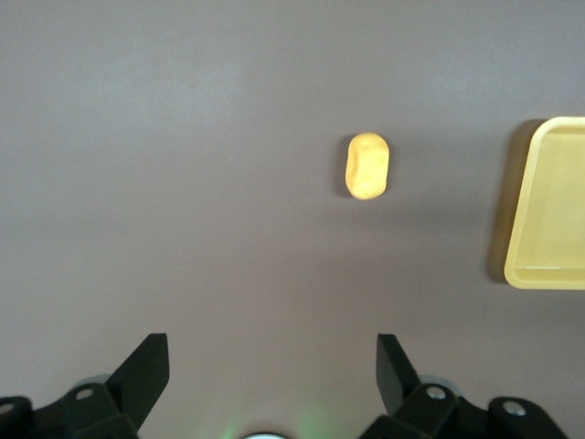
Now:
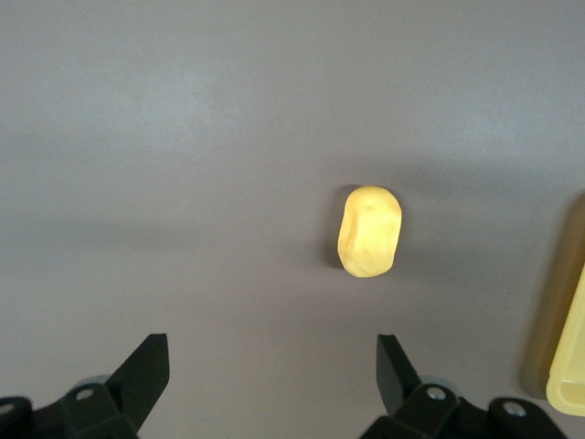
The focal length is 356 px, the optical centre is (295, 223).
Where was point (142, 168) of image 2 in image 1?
[197, 136]
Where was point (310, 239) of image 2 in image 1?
[324, 177]
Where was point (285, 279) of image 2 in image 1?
[308, 209]
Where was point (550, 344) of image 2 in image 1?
[505, 240]
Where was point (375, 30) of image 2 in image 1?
[359, 18]
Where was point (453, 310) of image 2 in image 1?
[433, 221]
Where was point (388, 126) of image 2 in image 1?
[374, 88]
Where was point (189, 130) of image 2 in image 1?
[230, 104]
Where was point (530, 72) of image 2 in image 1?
[473, 39]
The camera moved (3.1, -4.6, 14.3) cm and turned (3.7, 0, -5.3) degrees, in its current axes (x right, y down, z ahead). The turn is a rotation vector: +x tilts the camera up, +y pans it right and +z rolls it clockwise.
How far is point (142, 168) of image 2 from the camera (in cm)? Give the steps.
Match in image 1: (197, 136)
Lens distortion: small
Without the rotation = (197, 136) rotated by (-3.7, 0, 5.3) degrees = (206, 151)
Parallax in x = 206 - 142 = 64 px
Pixels from centre = 206 - 295 = -89 px
Depth = (focal length × move right - pixels from centre × move ahead) / parallax = (356 × 3.1 - (-89) × 14.3) / 64 = (1103.6 - (-1272.7)) / 64 = 2376.3 / 64 = 37.1 cm
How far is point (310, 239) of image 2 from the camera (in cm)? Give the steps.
Match in image 1: (324, 177)
Lens distortion: small
Without the rotation = (324, 177) rotated by (-3.7, 0, 5.3) degrees = (327, 203)
Parallax in y = 203 - 239 = -36 px
Pixels from centre = 203 - 223 = -20 px
Depth = (focal length × move down - pixels from centre × move ahead) / parallax = (356 × (-4.6) - (-20) × 14.3) / (-36) = (-1637.6 - (-286)) / (-36) = -1351.6 / (-36) = 37.5 cm
